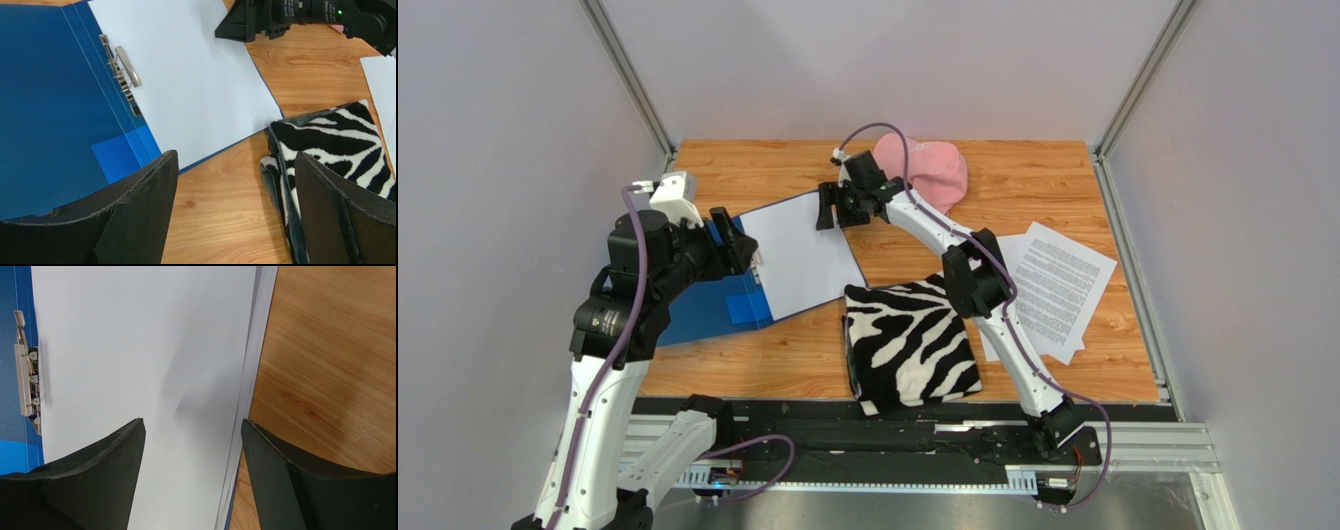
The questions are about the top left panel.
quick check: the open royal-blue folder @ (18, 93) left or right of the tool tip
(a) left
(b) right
a

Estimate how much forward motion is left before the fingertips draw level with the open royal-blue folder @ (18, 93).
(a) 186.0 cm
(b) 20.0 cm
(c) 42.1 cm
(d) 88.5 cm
b

